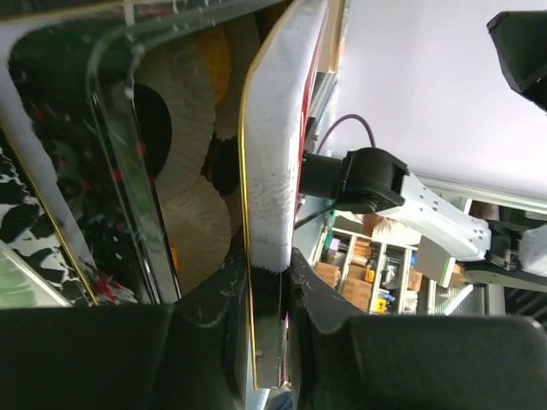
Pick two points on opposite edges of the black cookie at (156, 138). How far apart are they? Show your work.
Real span ≈ 3.9 cm
Edges: (149, 86), (161, 170)
Span in pixels = √((161 - 149)² + (170 - 86)²) = 85 px
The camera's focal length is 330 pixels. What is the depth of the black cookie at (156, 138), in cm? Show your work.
Distance from the camera = focal length × real span / span in pixels = 330 × 3.9 / 85 = 15.1 cm
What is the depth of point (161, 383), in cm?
4.0
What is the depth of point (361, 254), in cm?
392.8
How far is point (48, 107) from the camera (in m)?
0.089
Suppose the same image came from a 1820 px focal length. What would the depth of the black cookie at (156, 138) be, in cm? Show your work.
Distance from the camera = focal length × real span / span in pixels = 1820 × 3.9 / 85 = 83.5 cm
